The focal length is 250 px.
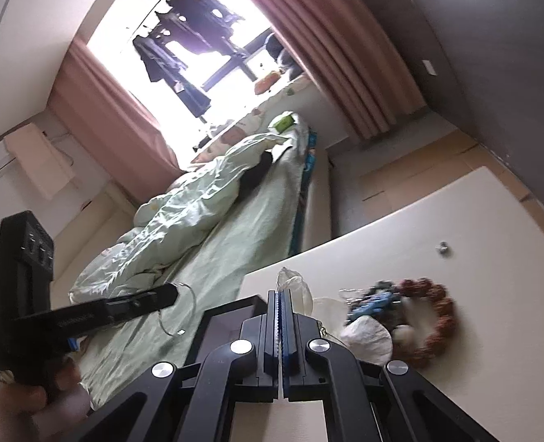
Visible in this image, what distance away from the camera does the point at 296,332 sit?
0.091 meters

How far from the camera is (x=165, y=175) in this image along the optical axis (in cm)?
206.4

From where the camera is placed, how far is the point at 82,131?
1923 mm

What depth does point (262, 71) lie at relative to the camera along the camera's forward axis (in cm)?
236.5

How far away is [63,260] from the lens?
1.651 meters

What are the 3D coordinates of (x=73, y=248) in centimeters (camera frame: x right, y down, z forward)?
(-183.6, 22.6, 177.7)

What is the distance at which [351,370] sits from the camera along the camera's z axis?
0.207ft

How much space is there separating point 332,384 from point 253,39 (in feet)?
9.456

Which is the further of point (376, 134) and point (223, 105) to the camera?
point (223, 105)

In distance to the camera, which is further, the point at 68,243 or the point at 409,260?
the point at 68,243

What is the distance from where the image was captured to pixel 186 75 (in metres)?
2.080

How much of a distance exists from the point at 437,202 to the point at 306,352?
0.957 ft

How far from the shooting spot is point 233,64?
2363 mm

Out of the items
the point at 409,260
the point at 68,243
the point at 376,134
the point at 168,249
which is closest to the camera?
the point at 409,260

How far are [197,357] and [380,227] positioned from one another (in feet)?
0.994

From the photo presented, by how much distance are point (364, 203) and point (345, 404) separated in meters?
1.220

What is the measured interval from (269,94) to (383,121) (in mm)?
915

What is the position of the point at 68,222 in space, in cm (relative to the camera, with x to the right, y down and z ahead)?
(-196.8, -2.1, 185.5)

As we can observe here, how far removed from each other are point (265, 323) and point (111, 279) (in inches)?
49.64

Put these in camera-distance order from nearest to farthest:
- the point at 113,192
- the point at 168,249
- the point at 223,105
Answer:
the point at 168,249 < the point at 113,192 < the point at 223,105

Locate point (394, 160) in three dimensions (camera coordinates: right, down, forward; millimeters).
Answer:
(684, -348, 1265)

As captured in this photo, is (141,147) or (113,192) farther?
(113,192)

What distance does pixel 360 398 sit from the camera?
5.1 cm
